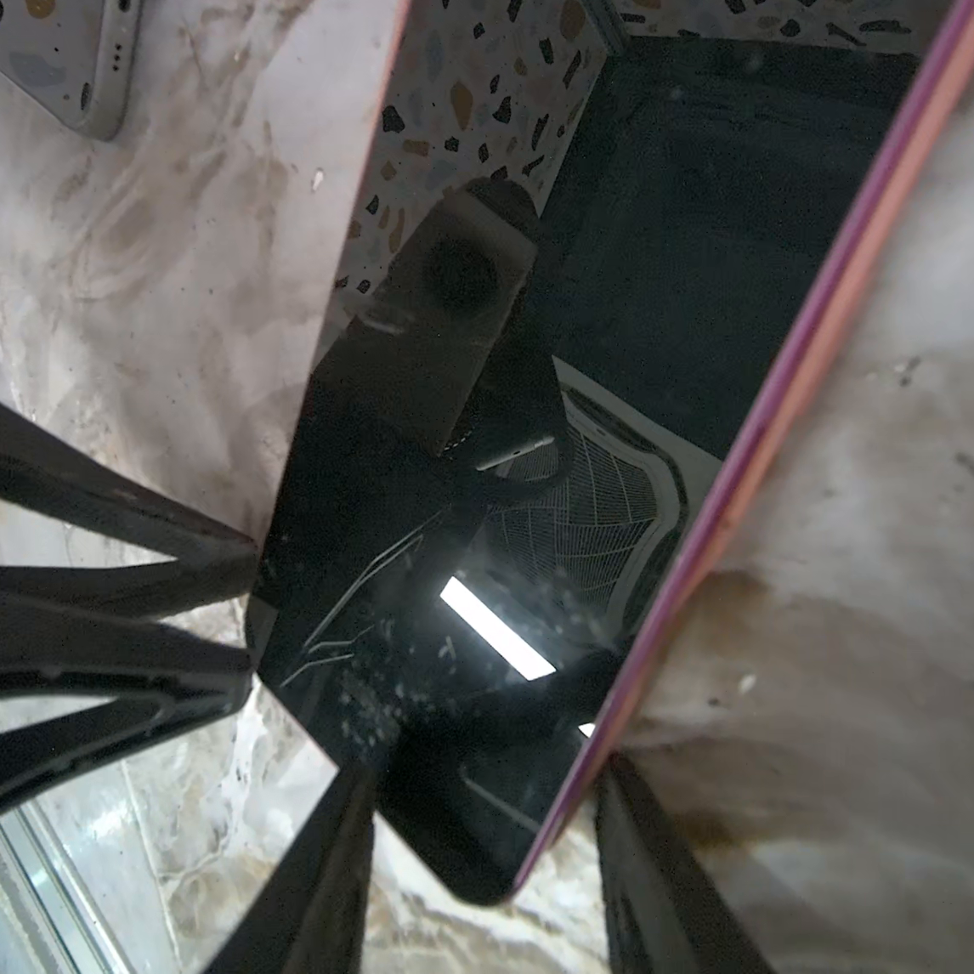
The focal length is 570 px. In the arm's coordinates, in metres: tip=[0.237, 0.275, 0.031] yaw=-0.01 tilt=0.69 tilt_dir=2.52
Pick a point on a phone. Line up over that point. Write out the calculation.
Phone: at (47, 12)
Going straight down, the gripper lands at: (480, 786)
Offset right in the image ≈ -0.135 m
Offset up in the image ≈ 0.154 m
Image right, in the arm's axes = (cos(yaw), sin(yaw)) = (cos(-0.01), sin(-0.01)) = (1.000, -0.010)
Image up, in the arm's axes = (-sin(yaw), cos(yaw)) = (0.010, 1.000)
Move = offset right × image right + offset up × image up = -0.135 × (1.000, -0.010) + 0.154 × (0.010, 1.000) = (-0.133, 0.155) m
New position = tip + move = (0.237, 0.275) + (-0.133, 0.155) = (0.104, 0.430) m
Length of the move = √((-0.133)² + 0.155²) = 0.204 m
Lined up before moving (within 0.02 m)? 0.204 ≥ 0.02, so no
